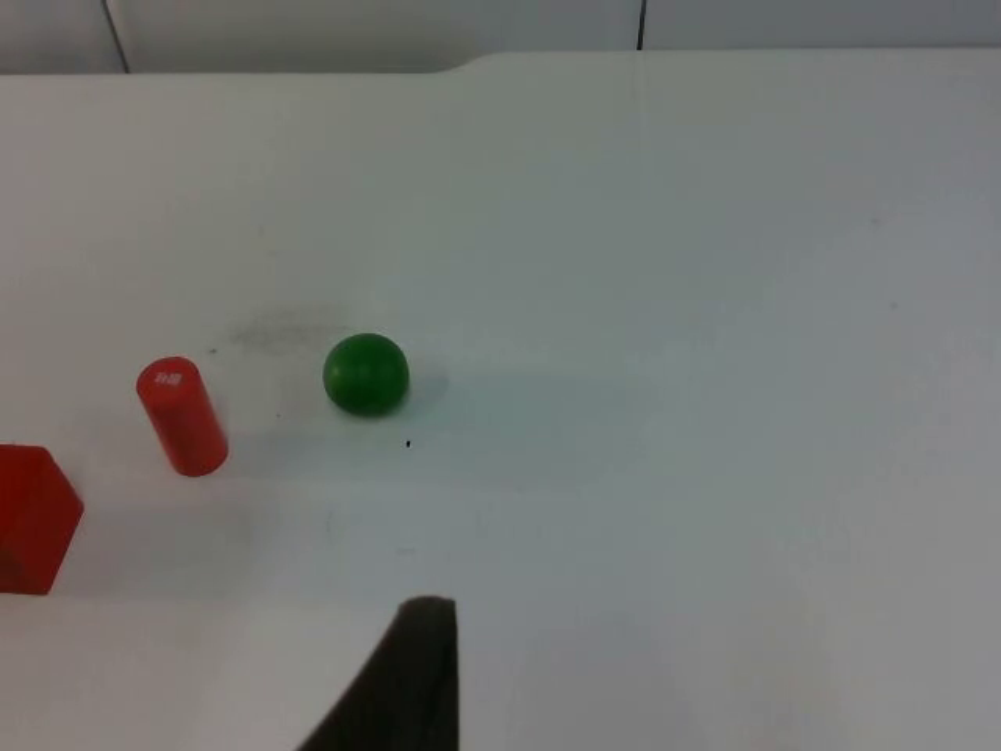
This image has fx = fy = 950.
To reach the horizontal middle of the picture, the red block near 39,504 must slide right.
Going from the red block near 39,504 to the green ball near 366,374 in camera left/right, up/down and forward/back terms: 13 cm to the right, 6 cm up and 5 cm forward.
